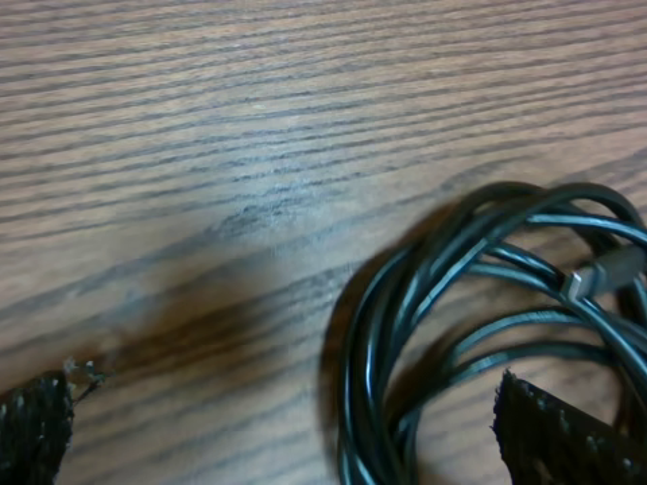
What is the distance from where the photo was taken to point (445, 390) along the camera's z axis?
0.133 m

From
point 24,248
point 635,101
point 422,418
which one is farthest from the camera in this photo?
point 635,101

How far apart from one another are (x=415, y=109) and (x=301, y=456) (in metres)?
0.112

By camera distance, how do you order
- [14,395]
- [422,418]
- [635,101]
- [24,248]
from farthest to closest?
[635,101]
[422,418]
[24,248]
[14,395]

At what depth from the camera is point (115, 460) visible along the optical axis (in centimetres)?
11.5

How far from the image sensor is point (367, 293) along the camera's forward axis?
126 millimetres

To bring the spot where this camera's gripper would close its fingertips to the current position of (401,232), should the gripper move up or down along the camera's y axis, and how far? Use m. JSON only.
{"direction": "up", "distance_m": 0.037}

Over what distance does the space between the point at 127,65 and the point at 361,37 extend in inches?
2.88

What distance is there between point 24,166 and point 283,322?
0.282ft

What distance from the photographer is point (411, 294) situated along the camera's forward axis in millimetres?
113

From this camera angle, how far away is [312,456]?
4.99 inches

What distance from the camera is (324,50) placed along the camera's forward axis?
13.8cm

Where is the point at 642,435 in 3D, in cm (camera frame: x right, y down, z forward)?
(9.8, 6.0, 14.2)

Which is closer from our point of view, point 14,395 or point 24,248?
point 14,395

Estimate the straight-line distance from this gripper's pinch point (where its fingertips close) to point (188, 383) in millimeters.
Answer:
40

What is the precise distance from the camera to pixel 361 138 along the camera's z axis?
13.8cm

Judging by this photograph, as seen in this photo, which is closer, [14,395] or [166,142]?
[14,395]

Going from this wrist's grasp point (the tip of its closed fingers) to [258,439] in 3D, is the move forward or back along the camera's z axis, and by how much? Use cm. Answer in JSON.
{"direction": "forward", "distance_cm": 2.9}

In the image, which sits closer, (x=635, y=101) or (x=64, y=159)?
(x=64, y=159)

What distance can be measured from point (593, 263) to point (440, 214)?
44mm

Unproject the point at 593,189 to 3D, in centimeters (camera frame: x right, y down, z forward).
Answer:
(8.0, -1.6, 13.6)

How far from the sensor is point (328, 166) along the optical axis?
13.5 cm

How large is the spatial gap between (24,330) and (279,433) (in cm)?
7.6

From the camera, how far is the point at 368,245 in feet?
0.445

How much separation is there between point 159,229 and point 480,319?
0.102 meters

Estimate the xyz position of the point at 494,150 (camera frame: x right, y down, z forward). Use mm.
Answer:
(55, -30, 148)

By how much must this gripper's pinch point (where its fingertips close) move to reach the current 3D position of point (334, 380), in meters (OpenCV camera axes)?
(0.012, 0.007, 0.035)
